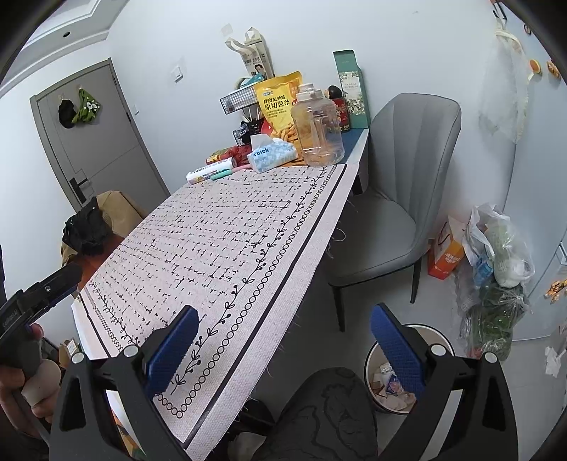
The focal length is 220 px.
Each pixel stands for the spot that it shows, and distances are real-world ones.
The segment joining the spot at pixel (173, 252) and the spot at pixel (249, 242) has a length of 193 mm.
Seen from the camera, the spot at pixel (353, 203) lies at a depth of 907 mm.
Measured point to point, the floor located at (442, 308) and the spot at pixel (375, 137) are 867 mm apart.
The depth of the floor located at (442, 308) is 831 mm.
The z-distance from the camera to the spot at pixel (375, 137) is 768 mm.
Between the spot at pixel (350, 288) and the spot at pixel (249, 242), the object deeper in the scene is the spot at pixel (350, 288).
